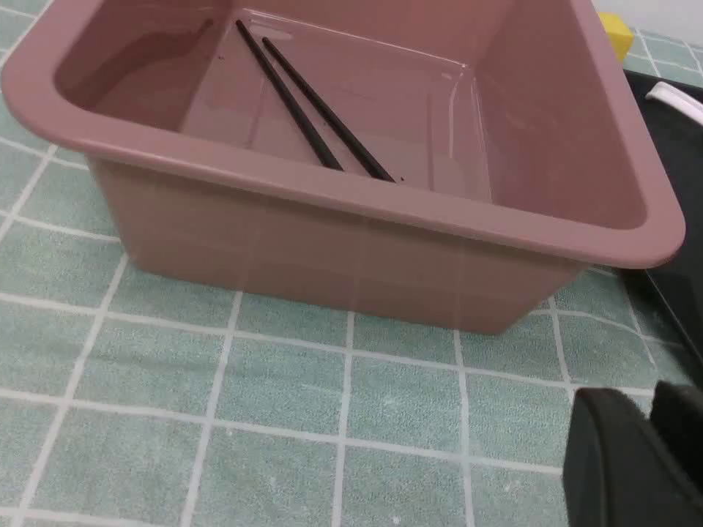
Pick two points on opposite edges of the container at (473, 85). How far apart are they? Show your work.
Physical size ≈ 20.5 cm
Edges: (90, 166), (661, 166)
Size in pixels = 661 - 90 = 571 px
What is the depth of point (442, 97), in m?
0.424
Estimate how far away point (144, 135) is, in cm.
19.5
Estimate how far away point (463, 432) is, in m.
0.256
